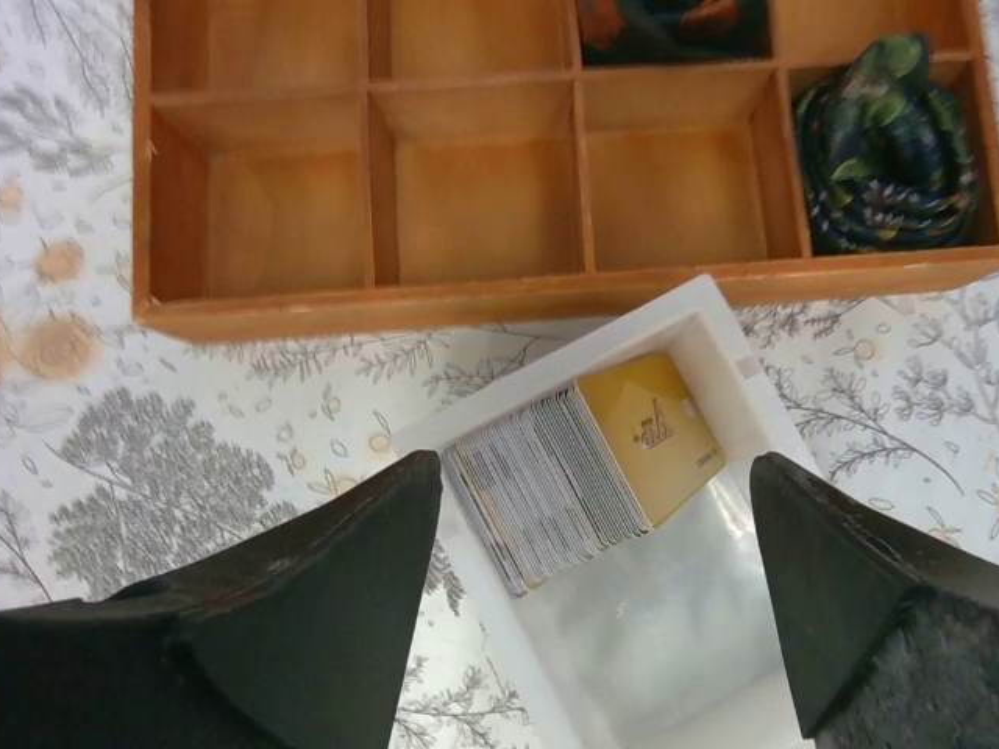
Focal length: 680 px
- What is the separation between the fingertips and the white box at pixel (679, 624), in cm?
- 16.5 centimetres.
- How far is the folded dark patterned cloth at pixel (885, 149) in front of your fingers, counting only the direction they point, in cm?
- 15.5 centimetres.
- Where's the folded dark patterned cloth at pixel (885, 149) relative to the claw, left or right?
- Right.
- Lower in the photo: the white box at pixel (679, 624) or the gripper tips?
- The white box at pixel (679, 624).
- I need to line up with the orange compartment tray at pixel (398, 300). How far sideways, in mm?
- Left: 74 millimetres.
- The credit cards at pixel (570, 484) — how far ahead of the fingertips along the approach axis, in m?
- 0.035 metres.
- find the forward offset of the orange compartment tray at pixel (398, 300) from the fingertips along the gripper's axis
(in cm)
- 10.4 centimetres.
